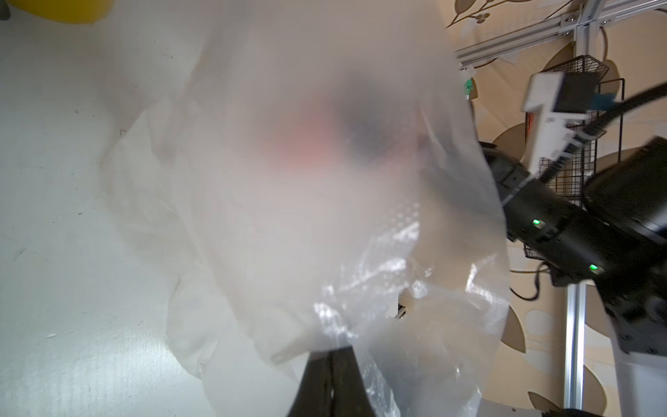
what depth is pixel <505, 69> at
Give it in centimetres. 61.4 centimetres
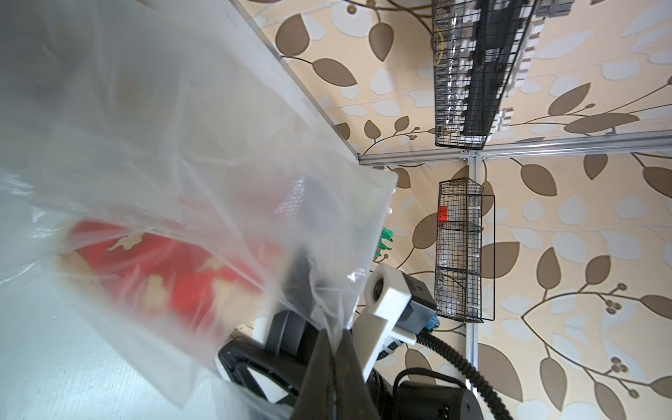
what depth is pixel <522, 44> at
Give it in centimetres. 28.0 centimetres
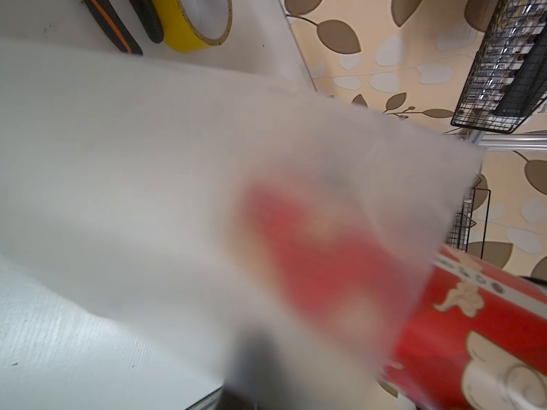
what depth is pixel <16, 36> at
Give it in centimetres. 15.8 centimetres
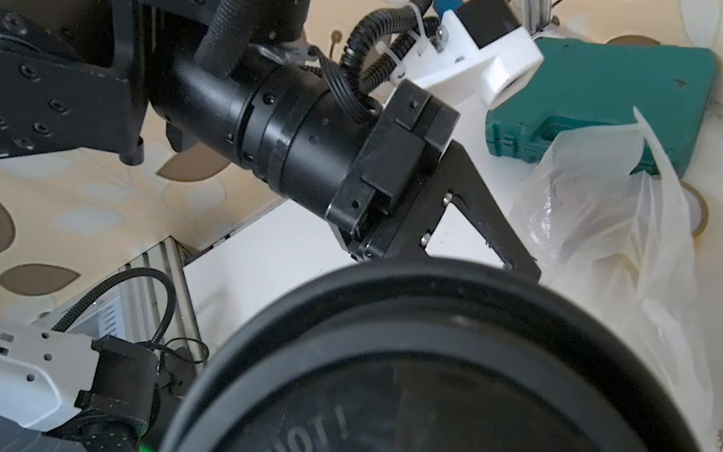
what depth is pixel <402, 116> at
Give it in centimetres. 18.0 centimetres
